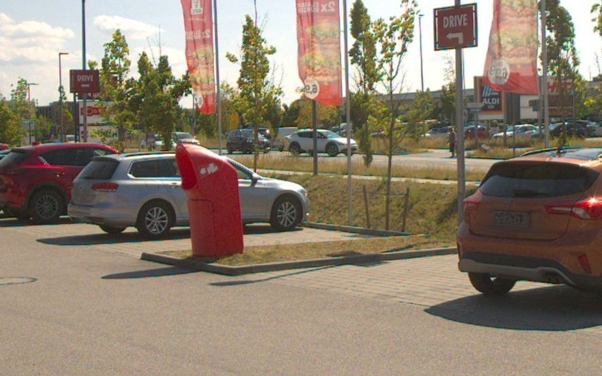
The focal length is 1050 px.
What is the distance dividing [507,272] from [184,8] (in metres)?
27.1

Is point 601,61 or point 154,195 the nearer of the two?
point 154,195

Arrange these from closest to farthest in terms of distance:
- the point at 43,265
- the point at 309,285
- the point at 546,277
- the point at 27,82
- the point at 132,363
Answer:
the point at 132,363
the point at 546,277
the point at 309,285
the point at 43,265
the point at 27,82

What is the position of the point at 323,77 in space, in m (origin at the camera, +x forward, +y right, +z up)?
(29.07, 0.61, 2.91)

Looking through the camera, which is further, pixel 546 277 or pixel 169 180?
pixel 169 180

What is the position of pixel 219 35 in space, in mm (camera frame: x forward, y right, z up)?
(35179, -2731, 4899)

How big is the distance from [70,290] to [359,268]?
3.82m

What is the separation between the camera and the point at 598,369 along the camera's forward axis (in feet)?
24.5

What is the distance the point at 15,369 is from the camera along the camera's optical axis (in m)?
7.57

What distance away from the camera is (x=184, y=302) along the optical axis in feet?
35.7

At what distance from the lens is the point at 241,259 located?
550 inches

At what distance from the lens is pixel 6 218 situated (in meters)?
24.2

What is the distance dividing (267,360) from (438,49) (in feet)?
33.9

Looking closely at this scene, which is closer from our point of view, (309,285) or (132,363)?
(132,363)

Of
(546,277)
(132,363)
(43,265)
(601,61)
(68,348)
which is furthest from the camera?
(601,61)

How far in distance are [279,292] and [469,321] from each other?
2589 mm

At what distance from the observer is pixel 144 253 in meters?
16.1

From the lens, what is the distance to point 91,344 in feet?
28.4

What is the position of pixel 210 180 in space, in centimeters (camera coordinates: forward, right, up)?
(1398, -121, 9)

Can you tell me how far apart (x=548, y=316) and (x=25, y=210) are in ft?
48.2

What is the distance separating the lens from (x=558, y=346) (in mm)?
8385

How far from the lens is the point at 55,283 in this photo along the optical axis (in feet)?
40.9

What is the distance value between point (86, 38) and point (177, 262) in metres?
18.3
